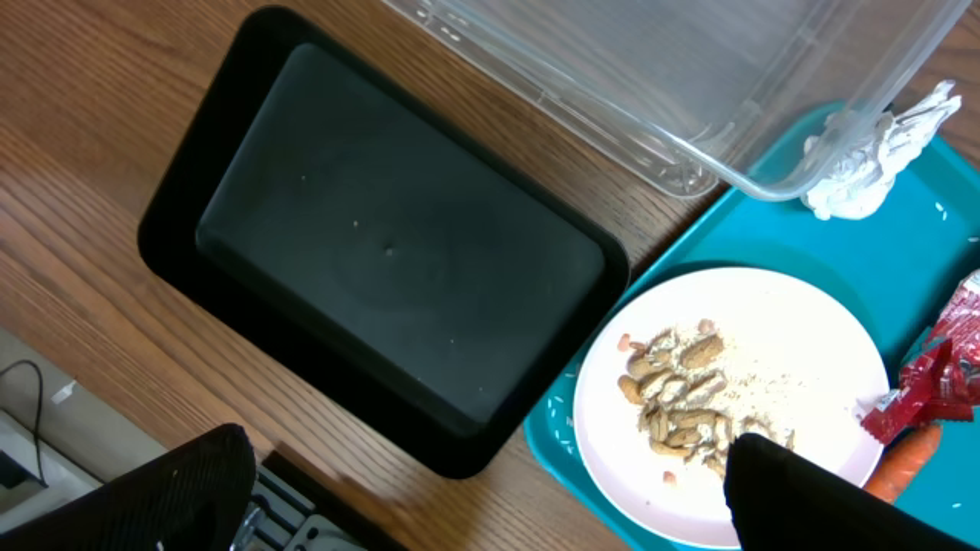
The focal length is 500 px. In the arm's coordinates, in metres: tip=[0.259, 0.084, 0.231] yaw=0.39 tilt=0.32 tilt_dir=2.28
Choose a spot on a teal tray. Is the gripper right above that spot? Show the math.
Teal tray: at (904, 253)
Where the gripper would land: (527, 274)
Offset right in the picture ≈ 0.226 m
Offset up in the picture ≈ 0.019 m
Picture right, in the arm's axes = (cos(yaw), sin(yaw)) = (cos(0.39), sin(0.39)) = (0.925, 0.380)
Picture up, in the arm's axes = (-sin(yaw), cos(yaw)) = (-0.380, 0.925)
Move = offset right * picture right + offset up * picture up = 0.226 * (0.925, 0.380) + 0.019 * (-0.380, 0.925) = (0.202, 0.103) m
New position = tip + move = (0.259, 0.084) + (0.202, 0.103) = (0.461, 0.187) m
Length of the move = sqrt(0.202^2 + 0.103^2) = 0.227 m
Lined up (within 0.02 m)? 0.227 >= 0.02, so no
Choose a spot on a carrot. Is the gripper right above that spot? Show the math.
Carrot: at (910, 453)
Where the gripper would land: (527, 274)
Offset right in the picture ≈ 0.235 m
Offset up in the picture ≈ -0.101 m
Picture right, in the arm's axes = (cos(yaw), sin(yaw)) = (cos(0.39), sin(0.39)) = (0.925, 0.380)
Picture up, in the arm's axes = (-sin(yaw), cos(yaw)) = (-0.380, 0.925)
Move = offset right * picture right + offset up * picture up = 0.235 * (0.925, 0.380) + (-0.101) * (-0.380, 0.925) = (0.256, -0.004) m
New position = tip + move = (0.259, 0.084) + (0.256, -0.004) = (0.515, 0.080) m
Length of the move = sqrt(0.256^2 + (-0.004)^2) = 0.256 m
Lined up (within 0.02 m)? 0.256 >= 0.02, so no
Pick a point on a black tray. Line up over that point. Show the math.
Black tray: at (342, 227)
Where the gripper would land: (527, 274)
Offset right in the picture ≈ -0.125 m
Offset up in the picture ≈ 0.029 m
Picture right, in the arm's axes = (cos(yaw), sin(yaw)) = (cos(0.39), sin(0.39)) = (0.925, 0.380)
Picture up, in the arm's axes = (-sin(yaw), cos(yaw)) = (-0.380, 0.925)
Move = offset right * picture right + offset up * picture up = -0.125 * (0.925, 0.380) + 0.029 * (-0.380, 0.925) = (-0.127, -0.021) m
New position = tip + move = (0.259, 0.084) + (-0.127, -0.021) = (0.132, 0.063) m
Length of the move = sqrt((-0.127)^2 + (-0.021)^2) = 0.129 m
Lined up to begin with (within 0.02 m)? 0.129 >= 0.02, so no
